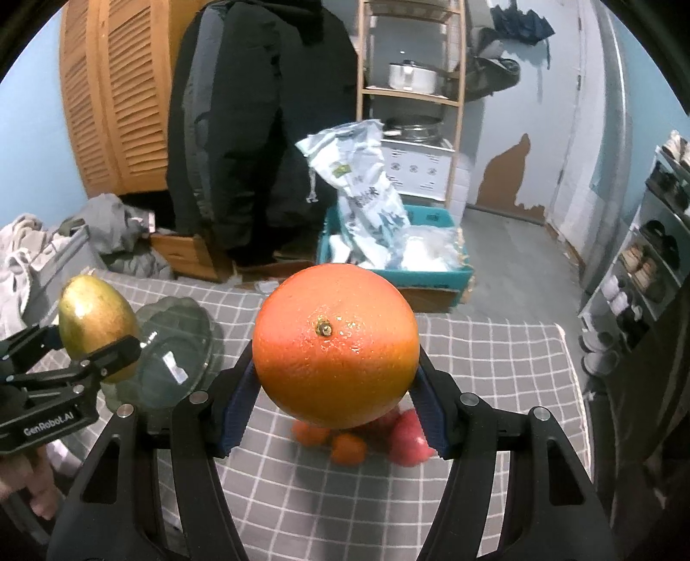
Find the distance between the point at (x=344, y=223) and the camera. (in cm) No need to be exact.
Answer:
It's about 62 cm away.
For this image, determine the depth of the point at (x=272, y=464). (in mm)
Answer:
Roughly 270 mm from the viewpoint.
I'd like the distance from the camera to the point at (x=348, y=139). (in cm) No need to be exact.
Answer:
Maybe 55 cm.
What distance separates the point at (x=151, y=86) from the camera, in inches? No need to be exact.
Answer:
The depth is 19 in.
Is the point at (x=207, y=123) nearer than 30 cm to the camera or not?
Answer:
no
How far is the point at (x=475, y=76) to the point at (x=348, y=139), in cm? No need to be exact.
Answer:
Close to 48 cm.
